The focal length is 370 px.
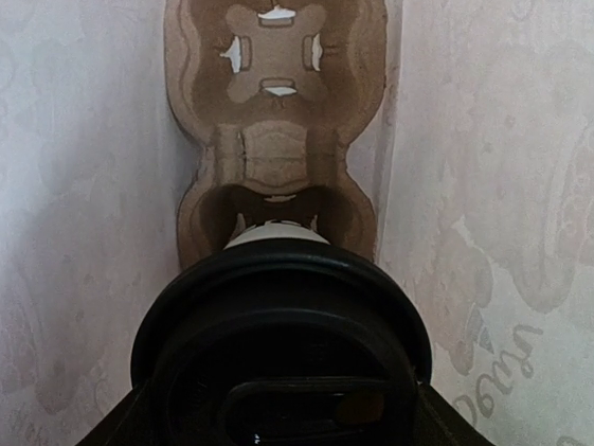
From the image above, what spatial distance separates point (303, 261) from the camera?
8.2 centimetres

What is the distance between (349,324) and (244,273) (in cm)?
2.6

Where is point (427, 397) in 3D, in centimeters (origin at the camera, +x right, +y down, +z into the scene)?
(3.0, 4.0, 7.3)

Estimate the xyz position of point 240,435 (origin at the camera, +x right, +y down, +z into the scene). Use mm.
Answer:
(-12, 49, 74)

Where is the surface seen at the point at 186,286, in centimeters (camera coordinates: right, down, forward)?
(-2.5, 1.5, 8.1)

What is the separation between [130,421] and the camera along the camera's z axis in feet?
0.21

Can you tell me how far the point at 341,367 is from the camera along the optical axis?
0.07 metres

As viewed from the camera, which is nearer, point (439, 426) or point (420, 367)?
point (439, 426)

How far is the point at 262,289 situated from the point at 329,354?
0.02 metres

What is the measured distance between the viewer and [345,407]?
0.07m

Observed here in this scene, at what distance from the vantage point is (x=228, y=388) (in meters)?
0.07

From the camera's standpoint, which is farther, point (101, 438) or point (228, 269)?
point (228, 269)

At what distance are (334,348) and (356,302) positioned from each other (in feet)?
0.04

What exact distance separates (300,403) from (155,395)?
3.3cm

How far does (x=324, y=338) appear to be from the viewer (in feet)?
0.24

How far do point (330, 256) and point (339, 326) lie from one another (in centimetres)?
1.7

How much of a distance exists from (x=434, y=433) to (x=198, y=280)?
0.208 feet

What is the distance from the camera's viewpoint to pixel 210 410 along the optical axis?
72 millimetres

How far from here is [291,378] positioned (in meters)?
0.07

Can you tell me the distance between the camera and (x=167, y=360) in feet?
0.23
